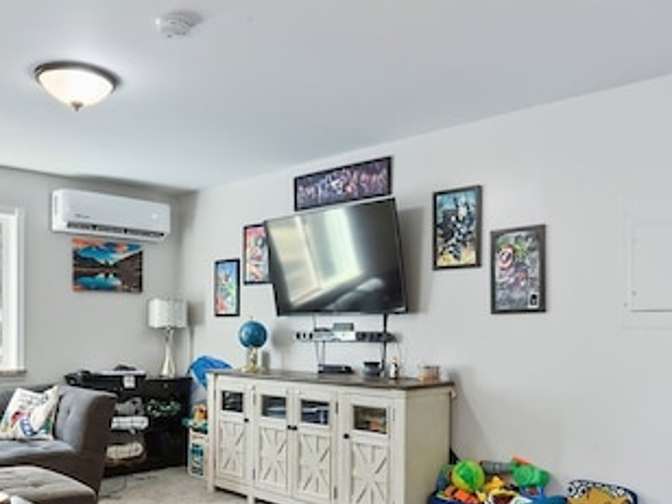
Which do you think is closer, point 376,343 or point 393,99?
point 393,99

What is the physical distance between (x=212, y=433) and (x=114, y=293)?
1654 mm

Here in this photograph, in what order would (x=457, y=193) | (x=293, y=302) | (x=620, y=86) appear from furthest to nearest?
(x=293, y=302) > (x=457, y=193) > (x=620, y=86)

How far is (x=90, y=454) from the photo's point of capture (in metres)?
4.13

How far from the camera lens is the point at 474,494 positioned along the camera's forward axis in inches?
137

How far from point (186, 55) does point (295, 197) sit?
2.06 m

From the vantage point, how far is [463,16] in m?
2.72

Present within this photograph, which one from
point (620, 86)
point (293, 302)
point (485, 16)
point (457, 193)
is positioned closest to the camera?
point (485, 16)

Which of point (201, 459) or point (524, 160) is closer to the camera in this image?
point (524, 160)

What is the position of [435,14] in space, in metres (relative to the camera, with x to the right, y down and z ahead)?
(0.37, -0.89, 2.71)

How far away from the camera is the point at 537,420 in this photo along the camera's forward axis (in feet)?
11.7

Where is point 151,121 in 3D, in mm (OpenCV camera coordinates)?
(-1073, -740, 4013)

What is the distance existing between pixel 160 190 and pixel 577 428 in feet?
13.4

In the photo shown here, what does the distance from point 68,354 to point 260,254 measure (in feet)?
5.76

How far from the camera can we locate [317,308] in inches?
182

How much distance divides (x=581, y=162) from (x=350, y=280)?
1571 millimetres

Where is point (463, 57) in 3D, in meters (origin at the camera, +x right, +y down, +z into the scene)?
(0.56, -0.84, 3.12)

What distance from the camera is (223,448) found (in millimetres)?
4662

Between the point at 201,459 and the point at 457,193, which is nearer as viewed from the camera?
the point at 457,193

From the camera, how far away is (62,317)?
534cm

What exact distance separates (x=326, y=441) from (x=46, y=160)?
113 inches

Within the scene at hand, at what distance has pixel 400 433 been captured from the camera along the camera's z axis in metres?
3.58

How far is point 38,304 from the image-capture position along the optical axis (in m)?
5.20
